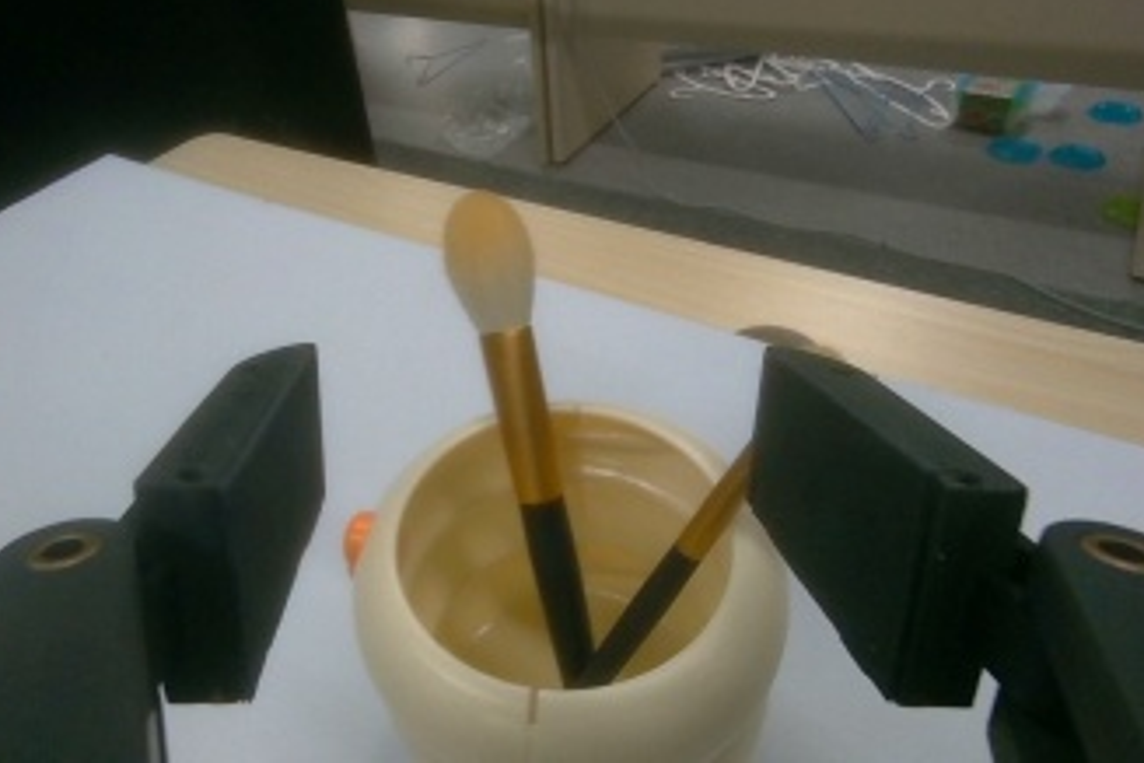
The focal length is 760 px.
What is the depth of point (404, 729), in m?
0.170
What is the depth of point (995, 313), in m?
0.396
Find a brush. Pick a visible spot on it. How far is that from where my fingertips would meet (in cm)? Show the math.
Where the fingertips would meet: at (527, 387), depth ≈ 11.2 cm
Brush: at (488, 239), depth ≈ 19.2 cm
Forward = object depth - fingertip depth = 19.2 - 11.2 = 8.0 cm
Right of the fingertips ≈ -0.4 cm
Down from the fingertips ≈ -3.3 cm
Total distance = √(forward² + right² + down²) = √(8.0² + (-0.4)² + (-3.3)²) = 8.7 cm
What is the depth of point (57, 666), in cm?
5.1
